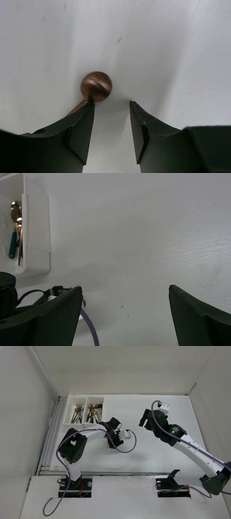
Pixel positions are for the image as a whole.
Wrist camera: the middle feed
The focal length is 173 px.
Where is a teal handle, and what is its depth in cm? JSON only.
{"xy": [12, 246], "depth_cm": 49.4}
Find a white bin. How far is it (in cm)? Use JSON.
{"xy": [35, 227], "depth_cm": 43.8}
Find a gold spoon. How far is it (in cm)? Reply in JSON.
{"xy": [15, 207], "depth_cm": 50.9}
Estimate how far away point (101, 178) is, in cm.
46.4
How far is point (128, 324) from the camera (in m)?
0.39
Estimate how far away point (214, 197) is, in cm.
37.1
